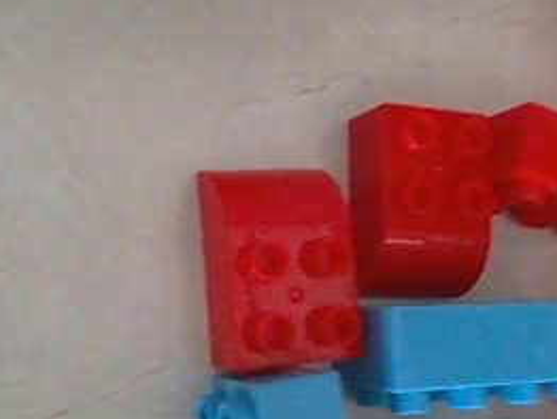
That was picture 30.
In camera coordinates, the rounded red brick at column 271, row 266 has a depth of 0.19 meters.
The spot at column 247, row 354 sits 0.19 meters from the camera.
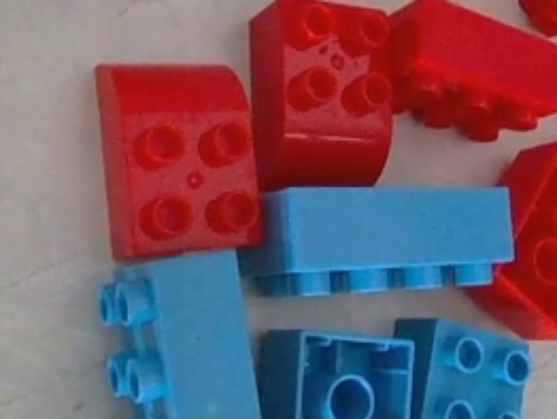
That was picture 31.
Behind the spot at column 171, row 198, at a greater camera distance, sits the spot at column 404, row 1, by 0.06 meters.
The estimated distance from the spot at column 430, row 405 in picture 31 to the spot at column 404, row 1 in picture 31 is 0.12 meters.
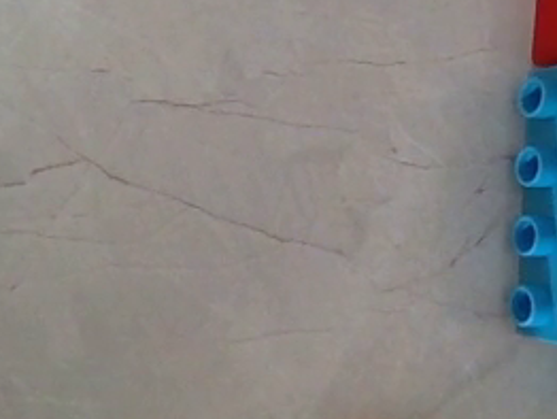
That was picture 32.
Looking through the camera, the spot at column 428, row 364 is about 0.19 meters away.
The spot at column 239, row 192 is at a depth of 0.17 meters.
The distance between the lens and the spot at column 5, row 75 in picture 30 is 0.19 meters.
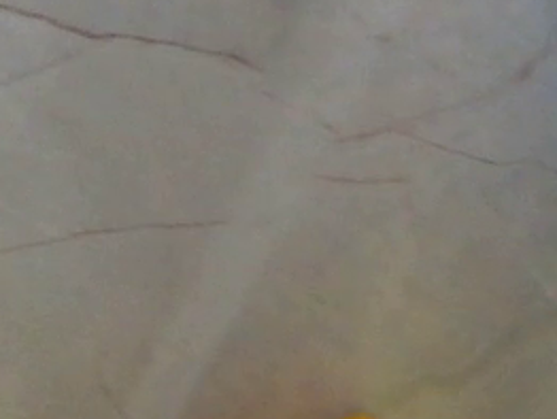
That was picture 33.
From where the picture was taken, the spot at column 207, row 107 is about 0.08 meters away.
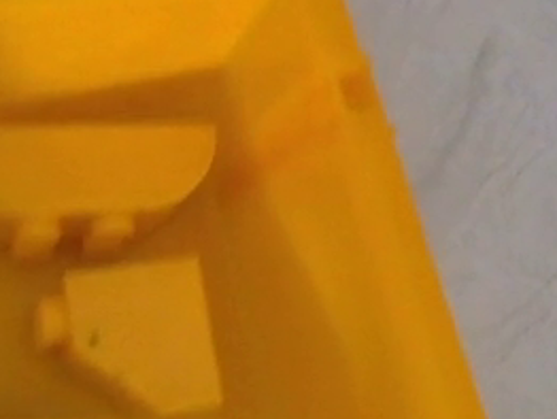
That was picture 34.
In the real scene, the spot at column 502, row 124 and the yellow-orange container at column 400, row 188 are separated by 0.12 meters, point to point.
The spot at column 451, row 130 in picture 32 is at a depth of 0.19 meters.
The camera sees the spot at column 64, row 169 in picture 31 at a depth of 0.20 meters.
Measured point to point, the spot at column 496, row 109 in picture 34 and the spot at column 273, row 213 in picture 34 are 0.11 meters apart.
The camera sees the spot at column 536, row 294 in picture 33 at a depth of 0.09 meters.
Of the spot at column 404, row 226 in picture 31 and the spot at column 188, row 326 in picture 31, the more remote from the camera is the spot at column 404, row 226 in picture 31.
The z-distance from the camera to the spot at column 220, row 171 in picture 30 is 0.21 meters.
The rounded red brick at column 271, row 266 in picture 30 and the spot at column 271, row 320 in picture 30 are 0.01 meters apart.
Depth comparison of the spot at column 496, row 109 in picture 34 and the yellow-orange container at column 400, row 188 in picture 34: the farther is the spot at column 496, row 109 in picture 34.
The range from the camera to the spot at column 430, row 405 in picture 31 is 0.21 meters.
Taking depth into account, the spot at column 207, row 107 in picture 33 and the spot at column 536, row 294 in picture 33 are 0.04 meters apart.
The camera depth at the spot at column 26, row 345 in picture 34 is 0.19 meters.
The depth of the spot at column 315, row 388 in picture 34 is 0.19 meters.
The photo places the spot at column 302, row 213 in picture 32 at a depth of 0.18 meters.
